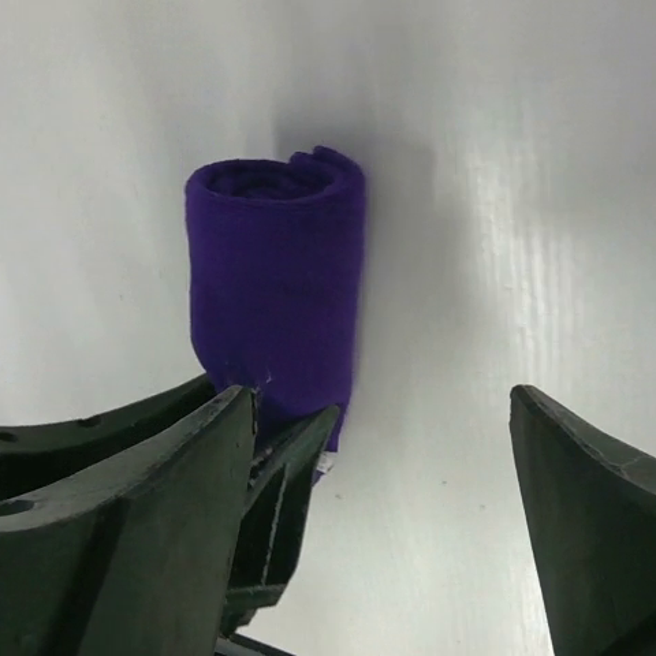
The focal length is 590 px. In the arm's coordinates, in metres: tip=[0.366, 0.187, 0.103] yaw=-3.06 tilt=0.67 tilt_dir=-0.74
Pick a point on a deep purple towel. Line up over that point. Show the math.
Deep purple towel: at (275, 212)
Spot straight below the gripper: (501, 283)
Error right in the image ≈ -0.063 m
Error up in the image ≈ 0.032 m
Image right, in the arm's axes = (cos(yaw), sin(yaw)) = (cos(-3.06), sin(-3.06)) = (-0.997, -0.082)
Image up, in the arm's axes = (-sin(yaw), cos(yaw)) = (0.082, -0.997)
Move = error right * image right + error up * image up = -0.063 * (-0.997, -0.082) + 0.032 * (0.082, -0.997) = (0.065, -0.027) m
Goal = tip + move = (0.366, 0.187) + (0.065, -0.027) = (0.431, 0.160) m
Distance to move = sqrt(0.065^2 + (-0.027)^2) = 0.070 m
Lined up before moving (within 0.02 m)? 0.070 >= 0.02, so no
